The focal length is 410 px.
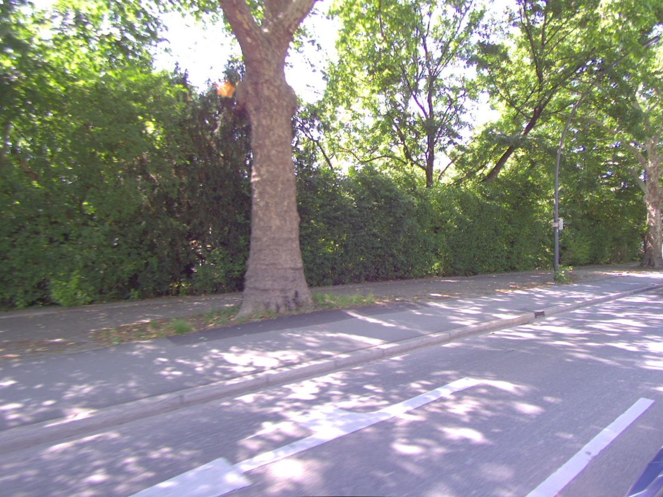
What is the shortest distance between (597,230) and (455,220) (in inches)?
641

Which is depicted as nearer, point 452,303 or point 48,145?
point 48,145

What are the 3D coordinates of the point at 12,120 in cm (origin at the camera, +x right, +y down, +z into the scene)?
(-655, -253, 865)

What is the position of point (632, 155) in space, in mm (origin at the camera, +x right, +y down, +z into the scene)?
(21413, -6376, 28427)

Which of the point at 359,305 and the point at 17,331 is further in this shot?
the point at 359,305

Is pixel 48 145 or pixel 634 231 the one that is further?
pixel 634 231

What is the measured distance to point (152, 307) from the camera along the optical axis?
893 cm

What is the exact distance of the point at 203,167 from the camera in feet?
33.9

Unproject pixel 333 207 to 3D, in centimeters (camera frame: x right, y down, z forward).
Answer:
(6, -125, 1307)

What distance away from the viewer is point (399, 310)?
8.42 metres

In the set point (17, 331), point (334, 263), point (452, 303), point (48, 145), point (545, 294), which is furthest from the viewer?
point (334, 263)

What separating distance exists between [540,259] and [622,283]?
8.00 metres

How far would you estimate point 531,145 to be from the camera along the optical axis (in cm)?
1645

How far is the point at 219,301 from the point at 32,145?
4644 millimetres

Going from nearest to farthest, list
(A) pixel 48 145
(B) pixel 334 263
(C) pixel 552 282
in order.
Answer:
(A) pixel 48 145 < (B) pixel 334 263 < (C) pixel 552 282

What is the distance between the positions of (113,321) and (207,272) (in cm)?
330

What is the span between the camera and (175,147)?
963cm

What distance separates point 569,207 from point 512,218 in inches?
362

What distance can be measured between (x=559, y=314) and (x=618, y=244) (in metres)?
28.2

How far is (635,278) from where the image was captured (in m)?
17.6

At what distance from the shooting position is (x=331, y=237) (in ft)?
41.8

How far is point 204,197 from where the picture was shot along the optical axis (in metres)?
10.4

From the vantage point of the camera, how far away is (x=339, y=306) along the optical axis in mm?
8100
